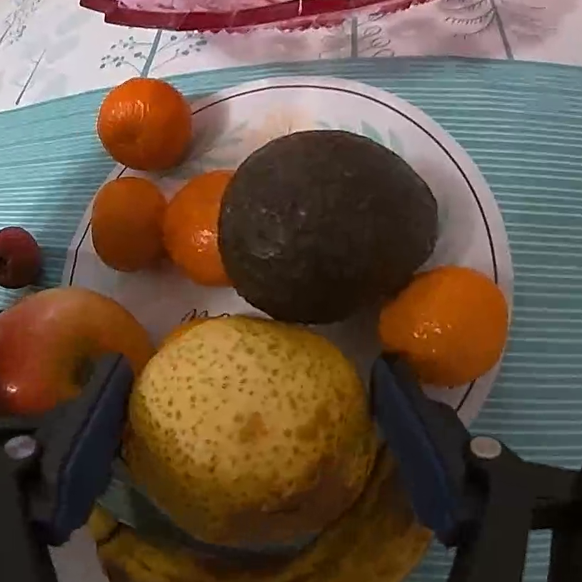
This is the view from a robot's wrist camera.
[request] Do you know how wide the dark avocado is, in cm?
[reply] about 6.2 cm
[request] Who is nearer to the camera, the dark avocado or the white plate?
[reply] the dark avocado
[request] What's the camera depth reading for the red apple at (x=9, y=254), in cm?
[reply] about 19.7 cm
